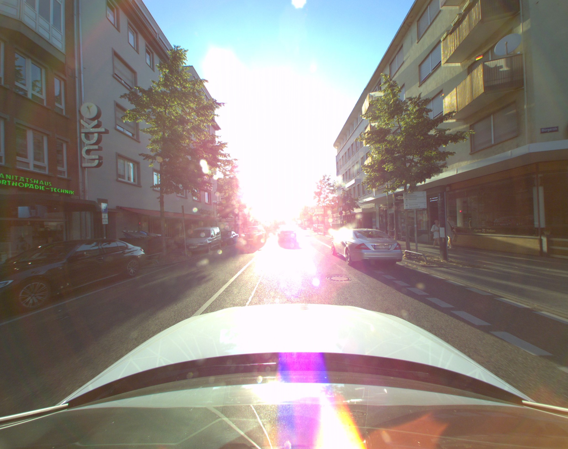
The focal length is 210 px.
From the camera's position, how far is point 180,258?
37.8 ft

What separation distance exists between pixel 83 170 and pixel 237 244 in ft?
40.3

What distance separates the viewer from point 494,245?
32.9ft

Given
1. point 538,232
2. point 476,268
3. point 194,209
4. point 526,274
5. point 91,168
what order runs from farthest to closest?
point 194,209, point 91,168, point 538,232, point 476,268, point 526,274

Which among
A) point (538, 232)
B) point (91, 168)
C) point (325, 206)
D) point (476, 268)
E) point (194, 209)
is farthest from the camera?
point (325, 206)

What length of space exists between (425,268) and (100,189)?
16.0 metres

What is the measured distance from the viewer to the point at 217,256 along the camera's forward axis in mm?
11877

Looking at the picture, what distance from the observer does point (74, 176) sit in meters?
10.0

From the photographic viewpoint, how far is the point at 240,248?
52.7ft

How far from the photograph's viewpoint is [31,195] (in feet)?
24.4

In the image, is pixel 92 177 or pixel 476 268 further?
pixel 92 177

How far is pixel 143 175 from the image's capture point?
15.1 metres

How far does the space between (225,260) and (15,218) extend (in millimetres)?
7766

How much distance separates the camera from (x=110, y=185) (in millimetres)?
12193

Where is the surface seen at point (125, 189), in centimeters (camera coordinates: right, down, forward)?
(-1017, -211, 1330)

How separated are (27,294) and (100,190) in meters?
9.04

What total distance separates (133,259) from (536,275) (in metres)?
12.6

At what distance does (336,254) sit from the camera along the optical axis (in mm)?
11273

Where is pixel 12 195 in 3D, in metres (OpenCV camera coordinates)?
(-9.64, -0.94, 7.44)

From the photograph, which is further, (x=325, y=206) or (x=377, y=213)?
(x=325, y=206)

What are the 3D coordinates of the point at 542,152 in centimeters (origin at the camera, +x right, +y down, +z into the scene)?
(857, -234, 716)

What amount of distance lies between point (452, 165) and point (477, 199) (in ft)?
8.32

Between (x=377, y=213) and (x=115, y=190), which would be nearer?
(x=115, y=190)
